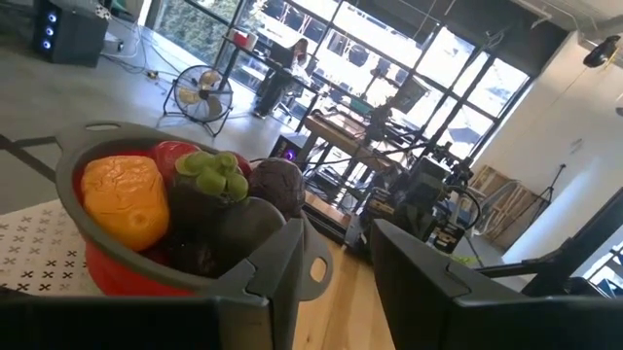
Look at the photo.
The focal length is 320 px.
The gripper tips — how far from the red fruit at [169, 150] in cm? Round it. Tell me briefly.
I'd put it at 20 cm.
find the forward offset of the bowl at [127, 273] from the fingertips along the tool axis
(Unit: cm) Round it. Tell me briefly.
Around 6 cm to go.
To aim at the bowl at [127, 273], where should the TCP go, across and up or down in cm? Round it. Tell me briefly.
I'd say 12 cm left and 6 cm down.
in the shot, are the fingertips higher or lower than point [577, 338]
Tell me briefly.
In the shot, the fingertips appear higher than point [577, 338].
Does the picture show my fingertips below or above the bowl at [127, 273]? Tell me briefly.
The fingertips appear above the bowl at [127, 273] in the picture.
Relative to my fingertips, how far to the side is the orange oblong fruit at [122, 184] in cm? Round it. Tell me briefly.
Close to 14 cm left.
